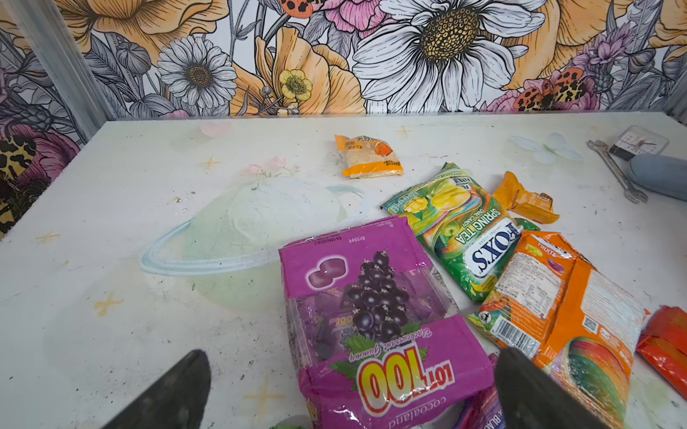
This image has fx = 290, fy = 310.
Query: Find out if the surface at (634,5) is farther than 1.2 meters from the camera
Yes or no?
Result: No.
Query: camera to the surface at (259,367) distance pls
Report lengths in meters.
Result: 0.271 meters.
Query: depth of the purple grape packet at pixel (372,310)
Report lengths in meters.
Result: 0.234 meters.
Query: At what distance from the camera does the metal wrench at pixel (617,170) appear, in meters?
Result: 0.459 meters.
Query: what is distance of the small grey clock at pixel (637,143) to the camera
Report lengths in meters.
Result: 0.470 meters.
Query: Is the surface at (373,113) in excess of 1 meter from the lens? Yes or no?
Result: No.
